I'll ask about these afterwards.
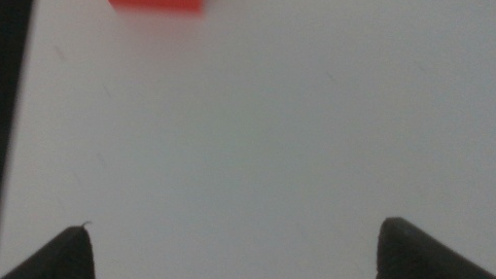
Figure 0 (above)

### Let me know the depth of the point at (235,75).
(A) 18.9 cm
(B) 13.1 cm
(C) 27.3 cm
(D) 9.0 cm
(C) 27.3 cm

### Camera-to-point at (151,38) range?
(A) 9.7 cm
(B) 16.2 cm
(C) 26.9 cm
(C) 26.9 cm

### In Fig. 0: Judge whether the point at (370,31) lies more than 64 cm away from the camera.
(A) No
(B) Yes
(A) No

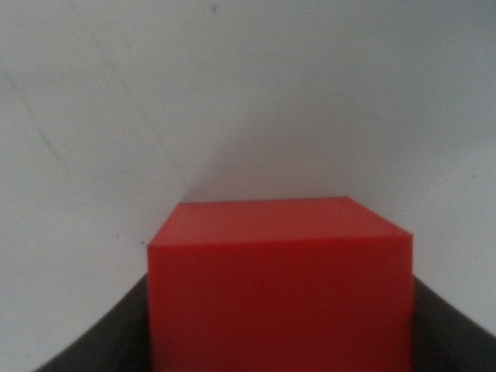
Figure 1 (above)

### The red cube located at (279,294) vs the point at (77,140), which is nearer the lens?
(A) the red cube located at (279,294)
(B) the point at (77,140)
(A) the red cube located at (279,294)

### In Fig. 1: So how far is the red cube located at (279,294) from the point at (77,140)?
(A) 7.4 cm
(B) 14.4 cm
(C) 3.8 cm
(A) 7.4 cm

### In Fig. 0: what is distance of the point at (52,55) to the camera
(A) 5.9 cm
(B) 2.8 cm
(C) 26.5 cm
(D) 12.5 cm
(C) 26.5 cm

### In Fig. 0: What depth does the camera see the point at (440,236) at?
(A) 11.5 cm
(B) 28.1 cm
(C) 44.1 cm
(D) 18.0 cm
(B) 28.1 cm

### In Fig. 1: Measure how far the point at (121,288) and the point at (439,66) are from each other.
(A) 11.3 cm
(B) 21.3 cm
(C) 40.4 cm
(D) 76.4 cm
(A) 11.3 cm

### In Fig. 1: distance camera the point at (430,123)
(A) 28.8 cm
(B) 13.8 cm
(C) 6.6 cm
(B) 13.8 cm

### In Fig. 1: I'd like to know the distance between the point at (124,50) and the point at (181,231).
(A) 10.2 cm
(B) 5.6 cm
(B) 5.6 cm

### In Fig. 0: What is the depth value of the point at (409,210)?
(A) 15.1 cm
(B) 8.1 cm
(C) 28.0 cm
(C) 28.0 cm

